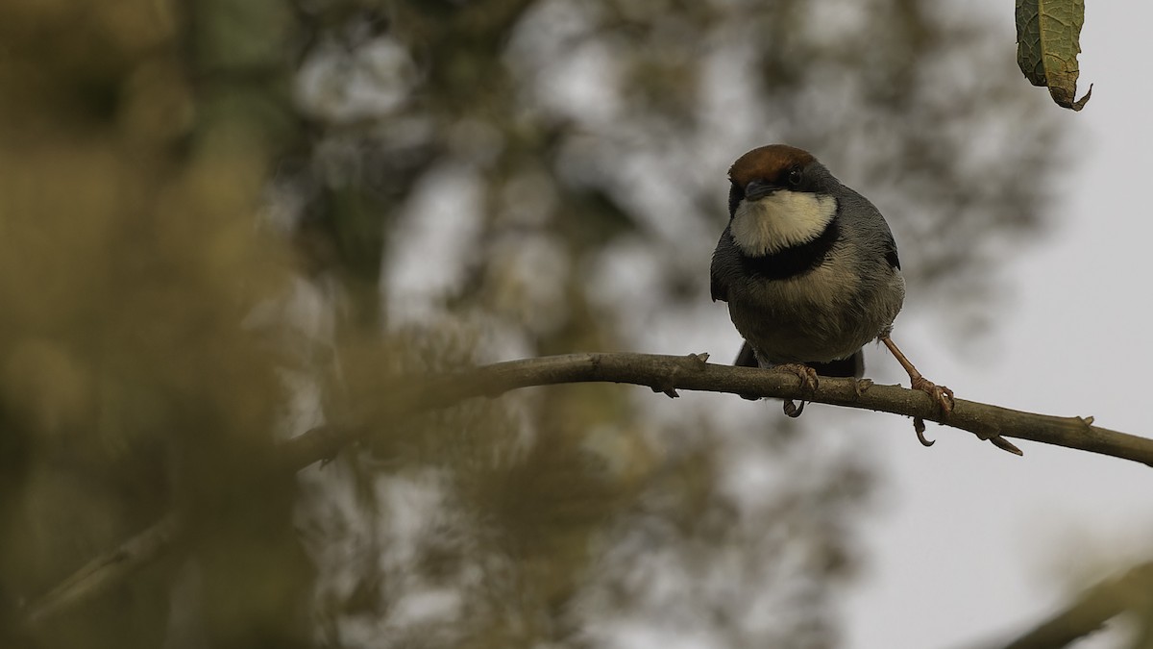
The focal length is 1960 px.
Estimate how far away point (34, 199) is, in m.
0.21
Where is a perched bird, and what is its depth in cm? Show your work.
Position in the image: (808, 271)
Edge pixels: (748, 151), (946, 410)
Size in the image = √((946 - 748)² + (410 - 151)²) = 326 px
Real size ≈ 7.2 cm
Depth = focal length · real size / size in the image = 1960 · 7.2 / 326 = 43.3 cm
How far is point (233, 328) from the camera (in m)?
0.21
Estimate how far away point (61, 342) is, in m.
0.21
